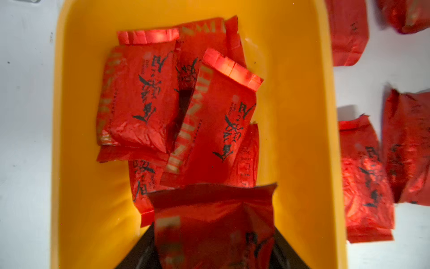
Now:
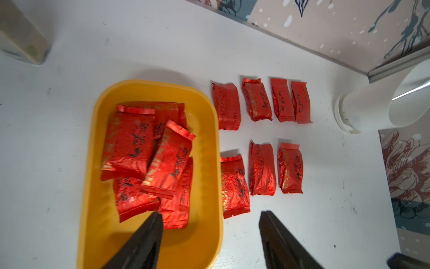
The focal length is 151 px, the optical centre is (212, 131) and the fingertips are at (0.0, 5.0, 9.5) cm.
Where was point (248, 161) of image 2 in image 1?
[384, 132]
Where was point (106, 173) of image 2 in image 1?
[105, 151]
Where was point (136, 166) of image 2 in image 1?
[148, 138]
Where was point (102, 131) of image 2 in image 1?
[90, 77]
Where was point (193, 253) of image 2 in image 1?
out of view
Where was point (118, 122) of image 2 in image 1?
[118, 60]
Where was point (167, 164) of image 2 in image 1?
[207, 136]
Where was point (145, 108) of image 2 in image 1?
[161, 30]
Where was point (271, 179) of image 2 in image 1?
out of view
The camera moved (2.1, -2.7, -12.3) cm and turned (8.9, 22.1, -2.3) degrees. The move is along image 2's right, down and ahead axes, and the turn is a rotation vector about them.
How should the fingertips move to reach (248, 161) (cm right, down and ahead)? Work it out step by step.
In image 1: (384, 132)
Lens distortion: small
Without the rotation = (384, 132) rotated by (-8.9, -22.1, 2.3) degrees = (288, 157)
Disparity in x = 288 − 248 = 40 px
Pixels from centre = 288 − 212 = 76 px
Depth = (focal length × move right − pixels from centre × move ahead) ÷ disparity = (151 × 2.1 − 76 × (-12.3)) ÷ 40 = (317.1 − (-934.8)) ÷ 40 = 1251.9 ÷ 40 = 31.3 cm
Right of the camera ≈ 7.5 cm
Down from the camera ≈ 5.9 cm
Offset = (right, down, depth) − fingertips = (7.5, 5.9, 31.3) − (0.0, 5.0, 9.5) = (7.5, 0.9, 21.8) cm
If I closed now, would that point be between the fingertips? no
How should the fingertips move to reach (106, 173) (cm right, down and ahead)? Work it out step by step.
In image 1: (105, 151)
Lens distortion: small
Without the rotation = (105, 151) rotated by (-8.9, -22.1, 2.3) degrees = (-36, 185)
Disparity in x = -36 − 106 = -142 px
Pixels from centre = -36 − 212 = -248 px
Depth = (focal length × move right − pixels from centre × move ahead) ÷ disparity = (151 × 2.1 − (-248) × (-12.3)) ÷ (-142) = (317.1 − 3050.4) ÷ (-142) = -2733.3 ÷ (-142) = 19.2 cm
Right of the camera ≈ -13.5 cm
Down from the camera ≈ 5.1 cm
Offset = (right, down, depth) − fingertips = (-13.5, 5.1, 19.2) − (0.0, 5.0, 9.5) = (-13.5, 0.1, 9.7) cm
If I closed now, would that point be between the fingertips? no
